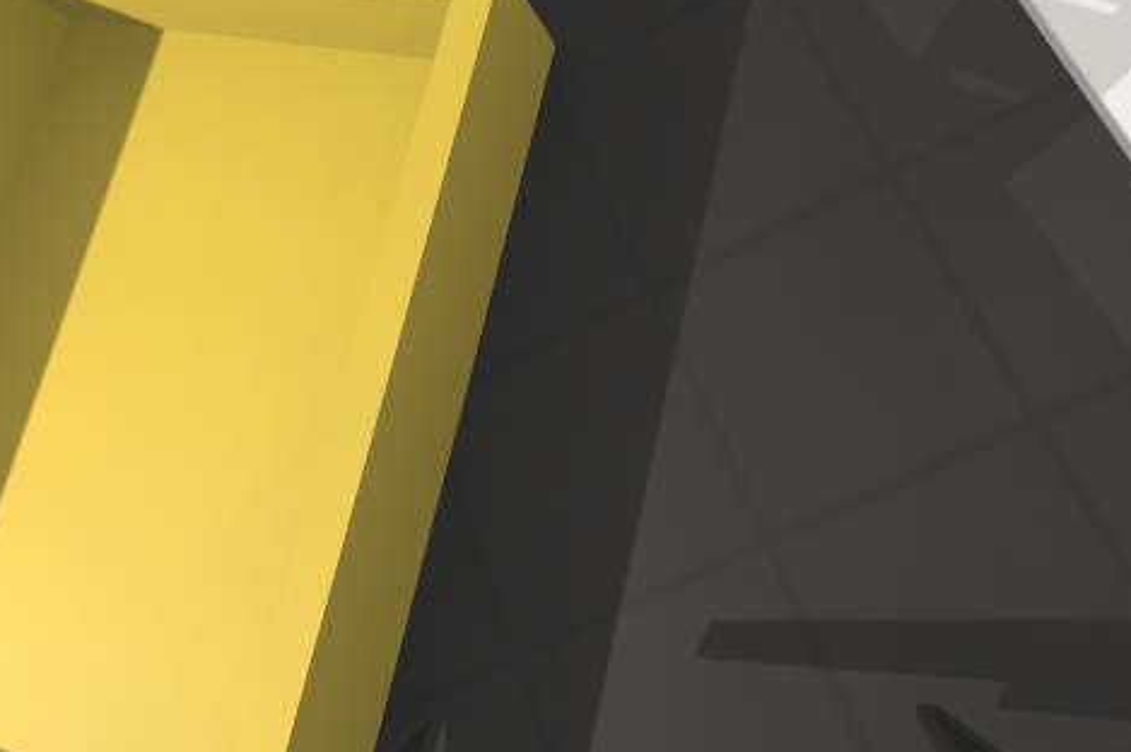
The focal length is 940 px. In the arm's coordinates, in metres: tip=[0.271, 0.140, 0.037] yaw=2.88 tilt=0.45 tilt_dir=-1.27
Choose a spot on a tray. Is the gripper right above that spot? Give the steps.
Tray: at (155, 369)
Where the gripper would land: (699, 701)
Error right in the image ≈ -0.098 m
Error up in the image ≈ 0.053 m
Image right, in the arm's axes = (cos(yaw), sin(yaw)) = (cos(2.88), sin(2.88)) = (-0.966, 0.259)
Image up, in the arm's axes = (-sin(yaw), cos(yaw)) = (-0.259, -0.966)
Move = error right · image right + error up · image up = -0.098 · (-0.966, 0.259) + 0.053 · (-0.259, -0.966) = (0.081, -0.077) m
Goal = tip + move = (0.271, 0.140) + (0.081, -0.077) = (0.352, 0.063) m
Length of the move = √(0.081² + (-0.077)²) = 0.112 m
Lined up (within 0.02 m)? 0.112 ≥ 0.02, so no
